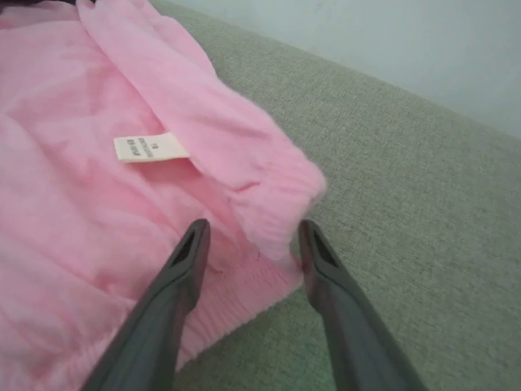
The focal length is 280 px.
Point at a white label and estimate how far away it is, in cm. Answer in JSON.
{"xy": [151, 148], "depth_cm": 13.6}
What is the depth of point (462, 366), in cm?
11.3
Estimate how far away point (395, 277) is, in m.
0.132
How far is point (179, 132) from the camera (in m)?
0.145
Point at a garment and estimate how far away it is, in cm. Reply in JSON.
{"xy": [48, 78], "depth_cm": 16.3}
